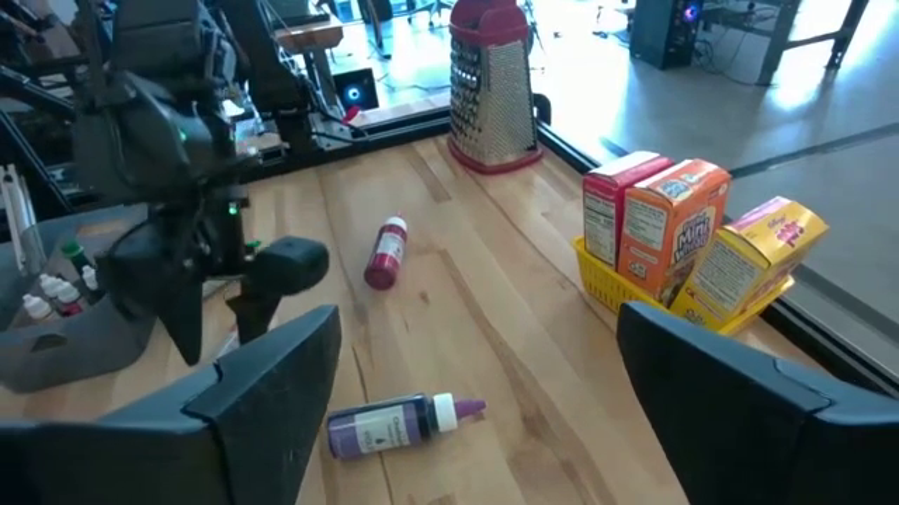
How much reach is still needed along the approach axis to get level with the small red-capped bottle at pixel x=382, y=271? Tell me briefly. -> About 0.344 m.
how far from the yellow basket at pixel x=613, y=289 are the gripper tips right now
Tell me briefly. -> It measures 0.336 m.
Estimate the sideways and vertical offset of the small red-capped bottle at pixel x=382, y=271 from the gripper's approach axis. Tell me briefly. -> Move the gripper 0.078 m left and 0.136 m down.
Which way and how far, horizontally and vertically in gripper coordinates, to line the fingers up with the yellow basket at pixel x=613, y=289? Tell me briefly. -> Shift 0.140 m right and 0.125 m down.
